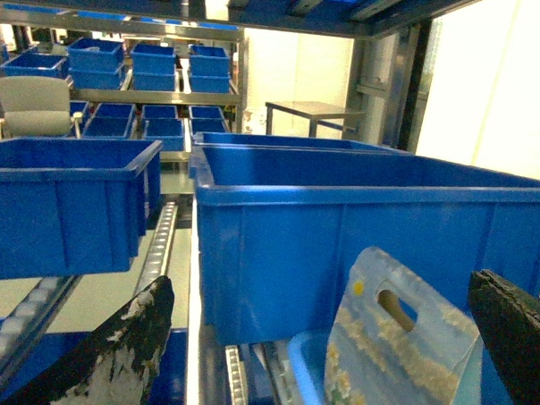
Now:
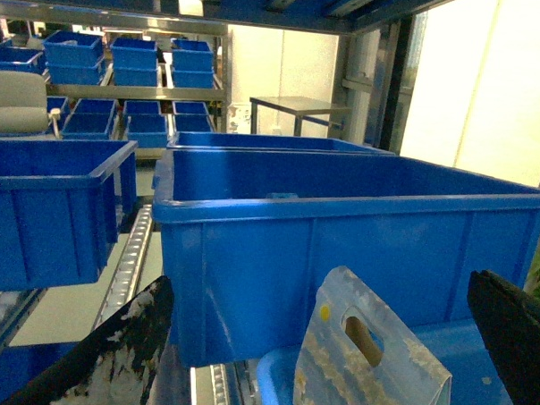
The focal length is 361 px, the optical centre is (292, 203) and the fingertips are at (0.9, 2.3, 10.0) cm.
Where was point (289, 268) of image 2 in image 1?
[320, 253]
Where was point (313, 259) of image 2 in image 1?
[342, 245]
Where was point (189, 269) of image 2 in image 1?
[229, 250]
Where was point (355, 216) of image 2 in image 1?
[382, 204]
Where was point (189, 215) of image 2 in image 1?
[231, 199]
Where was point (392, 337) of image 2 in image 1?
[425, 304]
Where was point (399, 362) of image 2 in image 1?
[432, 324]
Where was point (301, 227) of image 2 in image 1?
[332, 214]
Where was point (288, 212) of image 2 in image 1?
[320, 198]
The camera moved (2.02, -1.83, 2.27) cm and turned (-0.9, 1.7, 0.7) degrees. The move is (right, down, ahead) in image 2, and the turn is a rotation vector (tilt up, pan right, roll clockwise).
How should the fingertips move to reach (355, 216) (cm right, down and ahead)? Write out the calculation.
In image 1: (382, 204)
Lens distortion: small
Without the rotation = (382, 204) rotated by (0.9, -1.7, -0.7) degrees = (371, 197)
Parallax in y = 197 - 216 = -19 px
Pixels from centre = 197 - 203 = -6 px
Depth = (focal length * move down - pixels from centre * move ahead) / parallax = (361 * (-1.83) - (-6) * 2.27) / (-19) = (-660.63 - (-13.62)) / (-19) = -647.01 / (-19) = 34.1 cm
Right of the camera = (x - centre x) * depth / focal length = (355 - 292) * 34.1 / 361 = 6.0 cm
Down from the camera = (y - centre y) * depth / focal length = (216 - 203) * 34.1 / 361 = 1.2 cm
From the fingertips = (right, down, depth) - fingertips = (6.0, 1.2, 34.1) - (0.9, 2.3, 10.0) = (5.1, -1.1, 24.1) cm
Between the fingers? no
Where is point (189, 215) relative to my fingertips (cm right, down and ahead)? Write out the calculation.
In image 1: (231, 199)
Lens distortion: small
Without the rotation = (231, 199) rotated by (0.9, -1.7, -0.7) degrees = (220, 194)
Parallax in x = 220 - 189 = 31 px
Pixels from centre = 220 - 292 = -72 px
Depth = (focal length * move right - pixels from centre * move ahead) / parallax = (361 * 2.02 - (-72) * 2.27) / 31 = (729.22 - (-163.44)) / 31 = 892.66 / 31 = 28.8 cm
Right of the camera = (x - centre x) * depth / focal length = (189 - 292) * 28.8 / 361 = -8.2 cm
Down from the camera = (y - centre y) * depth / focal length = (215 - 203) * 28.8 / 361 = 1.0 cm
From the fingertips = (right, down, depth) - fingertips = (-8.2, 1.0, 28.8) - (0.9, 2.3, 10.0) = (-9.1, -1.3, 18.8) cm
Between the fingers? no
